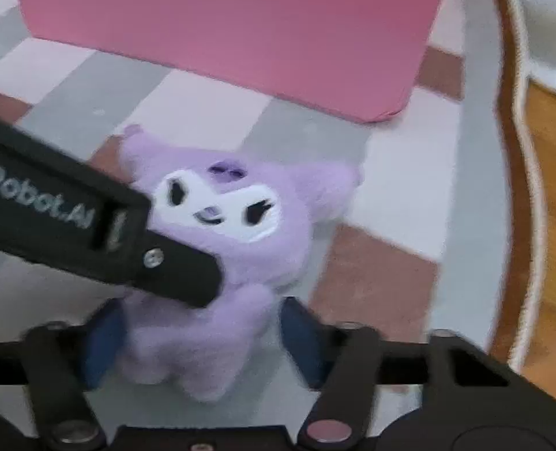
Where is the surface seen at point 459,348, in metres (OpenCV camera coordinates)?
(0.041, 0.027, 0.087)

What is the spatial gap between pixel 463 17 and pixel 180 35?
23.8cm

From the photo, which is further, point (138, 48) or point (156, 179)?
point (138, 48)

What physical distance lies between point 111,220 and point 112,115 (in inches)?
6.22

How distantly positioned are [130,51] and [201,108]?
0.228 feet

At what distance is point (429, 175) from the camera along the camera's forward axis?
9.07 inches

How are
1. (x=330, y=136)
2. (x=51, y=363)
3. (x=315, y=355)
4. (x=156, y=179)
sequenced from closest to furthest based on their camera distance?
(x=51, y=363) < (x=315, y=355) < (x=156, y=179) < (x=330, y=136)

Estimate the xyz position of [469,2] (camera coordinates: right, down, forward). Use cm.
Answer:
(16.9, -18.1, 30.3)

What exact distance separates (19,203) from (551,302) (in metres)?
0.24

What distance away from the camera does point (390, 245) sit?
0.666 feet

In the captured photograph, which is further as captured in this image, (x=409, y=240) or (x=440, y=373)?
(x=409, y=240)

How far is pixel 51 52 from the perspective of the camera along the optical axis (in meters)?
0.26

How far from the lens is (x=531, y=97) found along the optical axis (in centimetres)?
30.4

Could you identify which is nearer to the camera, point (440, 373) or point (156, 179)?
point (440, 373)

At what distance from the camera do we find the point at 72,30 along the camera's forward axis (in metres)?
0.25

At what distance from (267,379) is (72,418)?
0.370 feet

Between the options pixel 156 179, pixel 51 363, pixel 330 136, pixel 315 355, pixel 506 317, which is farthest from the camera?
pixel 330 136

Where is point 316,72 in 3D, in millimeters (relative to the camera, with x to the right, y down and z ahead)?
(23, -83, 227)

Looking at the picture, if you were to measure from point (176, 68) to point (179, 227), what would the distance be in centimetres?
15.9

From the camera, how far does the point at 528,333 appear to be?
184 mm

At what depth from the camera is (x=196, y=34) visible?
0.23 metres

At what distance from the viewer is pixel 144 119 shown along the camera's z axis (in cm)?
23.4

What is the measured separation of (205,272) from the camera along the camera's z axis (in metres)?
0.13
